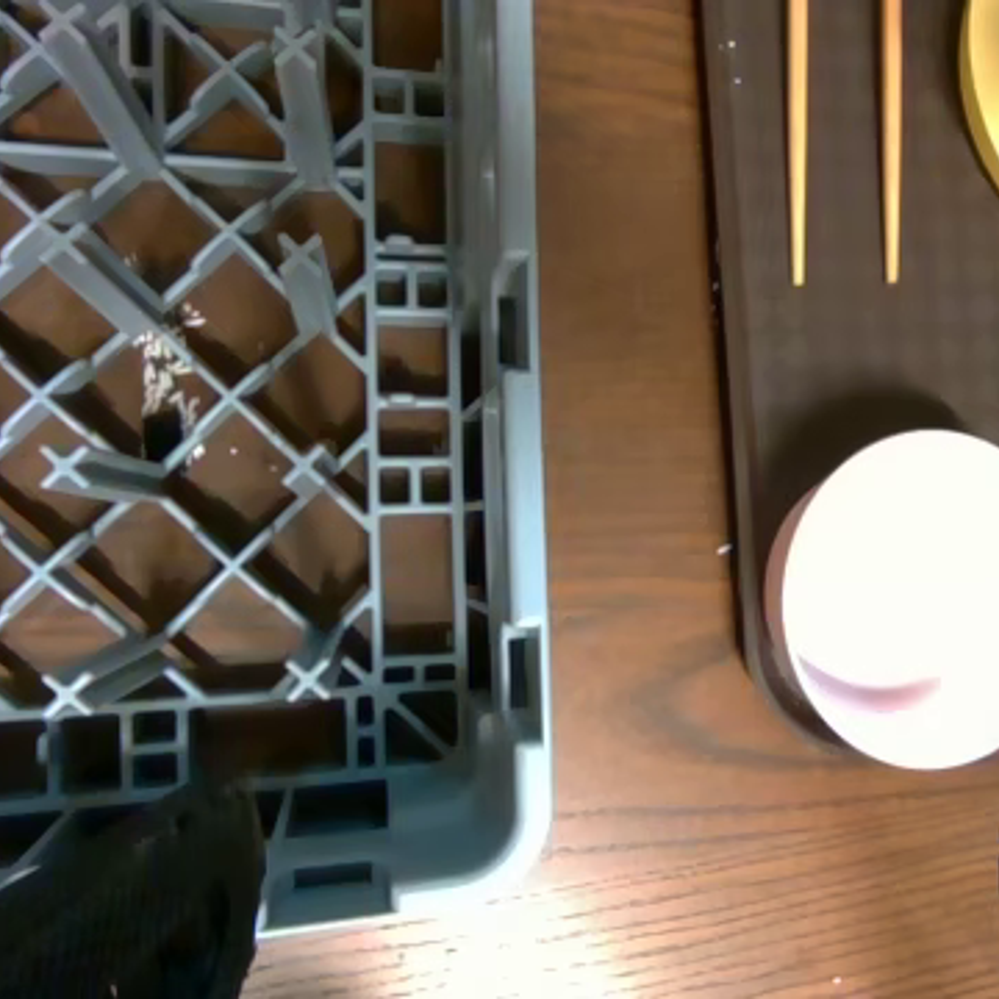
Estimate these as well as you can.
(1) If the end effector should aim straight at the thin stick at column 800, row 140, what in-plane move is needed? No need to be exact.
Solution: About 0.07 metres to the right and 0.04 metres up.
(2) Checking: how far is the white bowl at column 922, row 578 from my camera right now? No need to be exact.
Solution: About 0.36 metres.
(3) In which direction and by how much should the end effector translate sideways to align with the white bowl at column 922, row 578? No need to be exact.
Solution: About 0.12 metres to the right, I think.
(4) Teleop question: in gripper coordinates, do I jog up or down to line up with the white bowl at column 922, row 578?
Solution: To aim directly at the white bowl at column 922, row 578, the end effector must shift, in its own frame, down.
